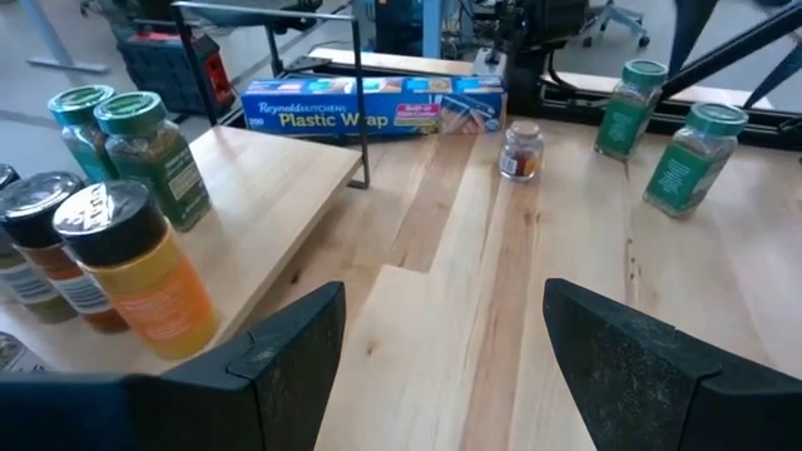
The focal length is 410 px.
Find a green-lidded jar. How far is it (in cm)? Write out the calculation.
Pixel: (145, 144)
Endpoints: (117, 95), (192, 226)
Span in the image = √((192 - 117)² + (226 - 95)²) = 151 px
Real span ≈ 11.2 cm
Distance from the camera = focal length · real span / span in the image = 410 · 11.2 / 151 = 30.4 cm
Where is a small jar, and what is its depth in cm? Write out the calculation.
Pixel: (703, 144)
Endpoints: (671, 141), (720, 172)
Span in the image = √((720 - 671)² + (172 - 141)²) = 58 px
Real span ≈ 5.2 cm
Distance from the camera = focal length · real span / span in the image = 410 · 5.2 / 58 = 36.8 cm
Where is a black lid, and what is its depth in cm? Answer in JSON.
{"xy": [109, 223], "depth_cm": 19.2}
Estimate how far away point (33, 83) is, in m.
2.694
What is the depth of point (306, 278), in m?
0.367
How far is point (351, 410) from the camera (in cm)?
27.9
